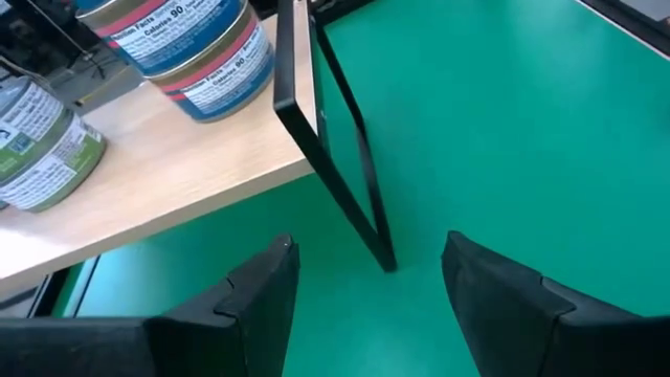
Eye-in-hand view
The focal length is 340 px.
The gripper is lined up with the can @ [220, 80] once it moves 8 cm left and 5 cm up.
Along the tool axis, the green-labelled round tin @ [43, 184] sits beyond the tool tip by 14 cm.
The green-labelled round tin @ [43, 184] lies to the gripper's left.
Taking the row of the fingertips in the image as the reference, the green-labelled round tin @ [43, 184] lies above it.
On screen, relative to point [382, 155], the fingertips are lower.
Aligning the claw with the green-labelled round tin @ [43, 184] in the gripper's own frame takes 23 cm left and 3 cm down.
